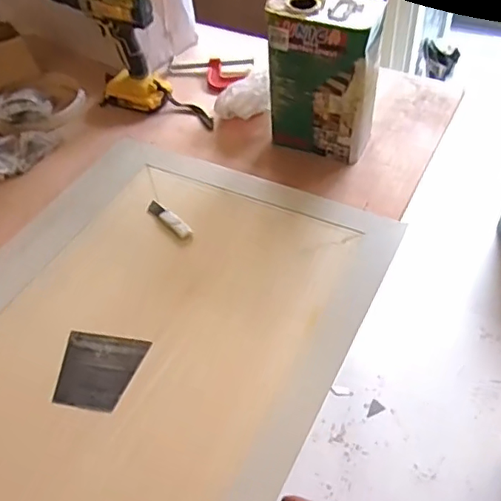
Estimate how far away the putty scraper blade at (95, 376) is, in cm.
66.6
